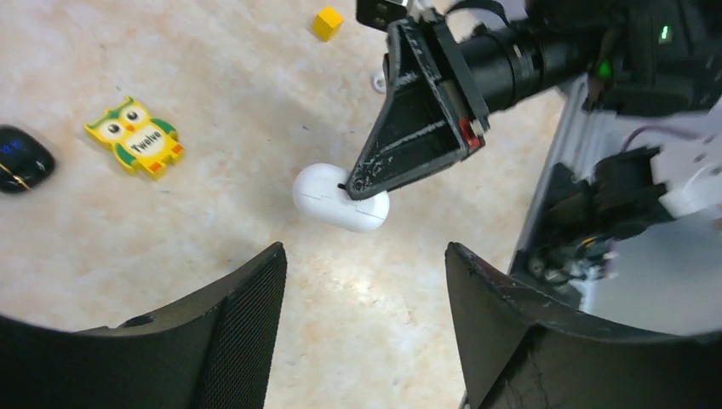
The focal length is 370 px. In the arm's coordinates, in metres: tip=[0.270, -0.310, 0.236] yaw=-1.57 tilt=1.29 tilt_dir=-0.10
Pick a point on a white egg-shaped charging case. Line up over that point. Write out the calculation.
White egg-shaped charging case: pixel (322, 199)
Going straight down, the gripper lands at: (290, 314)
Gap right in the picture ≈ -0.003 m
Gap up in the picture ≈ 0.058 m
Picture right, in the arm's axes = (cos(yaw), sin(yaw)) = (cos(-1.57), sin(-1.57)) = (0.001, -1.000)
Picture up, in the arm's axes = (-sin(yaw), cos(yaw)) = (1.000, 0.001)
Move = gap right × picture right + gap up × picture up = -0.003 × (0.001, -1.000) + 0.058 × (1.000, 0.001) = (0.058, 0.003) m
Target = tip + move = (0.270, -0.310) + (0.058, 0.003) = (0.328, -0.307) m
Distance to move = √(0.058² + 0.003²) = 0.058 m
Lined up before the move (within 0.02 m)? 0.058 ≥ 0.02, so no
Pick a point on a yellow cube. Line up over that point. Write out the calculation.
Yellow cube: pixel (329, 20)
Going straight down, the gripper lands at: (290, 314)
Gap right in the picture ≈ 0.013 m
Gap up in the picture ≈ 0.338 m
Picture right, in the arm's axes = (cos(yaw), sin(yaw)) = (cos(-1.57), sin(-1.57)) = (0.001, -1.000)
Picture up, in the arm's axes = (-sin(yaw), cos(yaw)) = (1.000, 0.001)
Move = gap right × picture right + gap up × picture up = 0.013 × (0.001, -1.000) + 0.338 × (1.000, 0.001) = (0.338, -0.013) m
Target = tip + move = (0.270, -0.310) + (0.338, -0.013) = (0.608, -0.323) m
Distance to move = √(0.338² + (-0.013)²) = 0.338 m
Lined up before the move (within 0.02 m)? 0.338 ≥ 0.02, so no
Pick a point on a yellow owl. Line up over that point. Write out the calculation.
Yellow owl: pixel (136, 135)
Going straight down, the gripper lands at: (290, 314)
Gap right in the picture ≈ -0.151 m
Gap up in the picture ≈ 0.141 m
Picture right, in the arm's axes = (cos(yaw), sin(yaw)) = (cos(-1.57), sin(-1.57)) = (0.001, -1.000)
Picture up, in the arm's axes = (-sin(yaw), cos(yaw)) = (1.000, 0.001)
Move = gap right × picture right + gap up × picture up = -0.151 × (0.001, -1.000) + 0.141 × (1.000, 0.001) = (0.141, 0.151) m
Target = tip + move = (0.270, -0.310) + (0.141, 0.151) = (0.411, -0.159) m
Distance to move = √(0.141² + 0.151²) = 0.207 m
Lined up before the move (within 0.02 m)? 0.207 ≥ 0.02, so no
